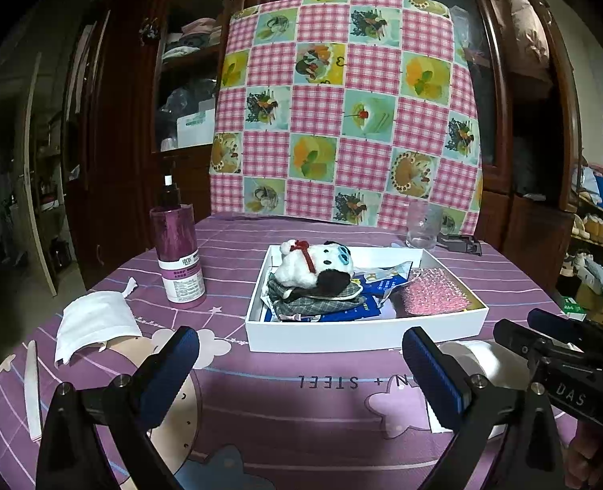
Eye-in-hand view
- How far back from the lens is the purple spray bottle located at (179, 257)?
- Close to 0.265 metres.
- How much is the distance from the black-and-white plush toy located at (314, 265) to the purple spray bottle located at (179, 257)?
- It's about 0.161 metres.
- How far is the white cloth pouch located at (95, 325) from where the picture was taken?
- 0.205 metres or so.
- Let me know the depth of the spot at (201, 165).
- Close to 0.668 metres.
- If you measured from the camera, how much farther would the grey plaid cloth located at (314, 303) be than the white box located at (366, 333)?
- The grey plaid cloth located at (314, 303) is 0.034 metres farther back.
- How far do you reckon the white cloth pouch located at (95, 325) is from the white box located at (366, 333)?
- Straight line: 0.312 metres.
- Tell me how far it is between the spot at (185, 192) and the grey plaid cloth located at (314, 303).
- Somewhere around 0.643 metres.
